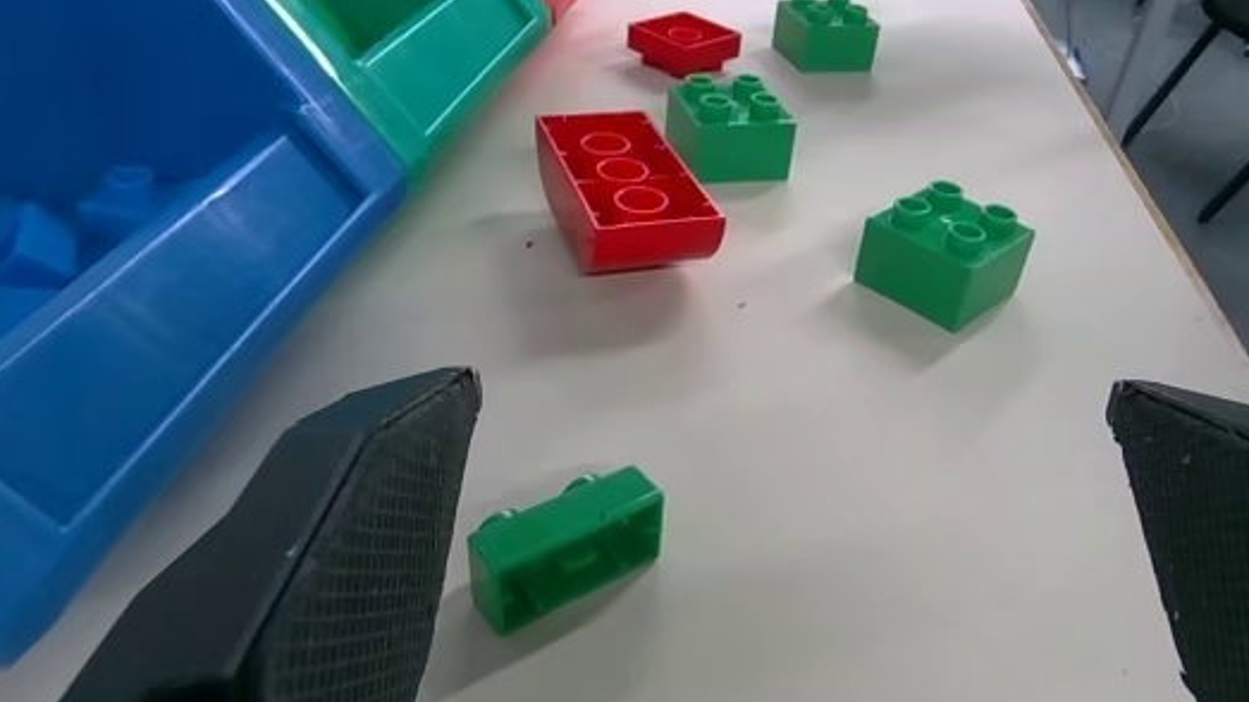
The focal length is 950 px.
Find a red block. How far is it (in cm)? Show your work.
Location: (626, 201)
Edge pixels: (548, 198), (695, 179)
Size in the image = √((695 − 548)² + (198 − 179)²) = 148 px
True size ≈ 3.8 cm
Depth = focal length × true size / size in the image = 950 × 3.8 / 148 = 24.4 cm
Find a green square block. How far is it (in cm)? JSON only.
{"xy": [727, 127], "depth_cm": 27.6}
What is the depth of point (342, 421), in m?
0.077
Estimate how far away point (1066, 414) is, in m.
0.214
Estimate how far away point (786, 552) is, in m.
0.171
